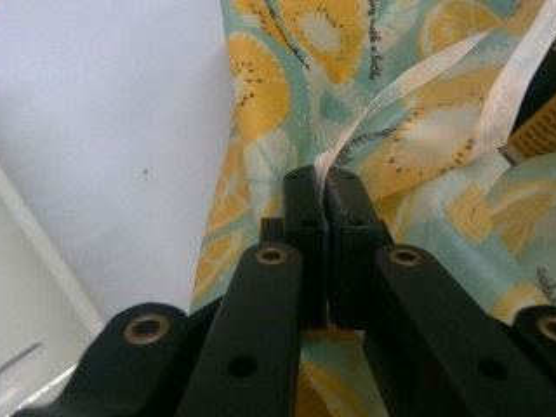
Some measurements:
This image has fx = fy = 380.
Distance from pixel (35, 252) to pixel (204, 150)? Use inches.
3.2in
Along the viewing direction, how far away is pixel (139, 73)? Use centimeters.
19.5cm
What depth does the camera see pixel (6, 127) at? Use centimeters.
17.4cm
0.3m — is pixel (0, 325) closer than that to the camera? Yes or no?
yes
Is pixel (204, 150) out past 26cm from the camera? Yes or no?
no
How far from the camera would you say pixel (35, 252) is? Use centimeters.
15.1cm
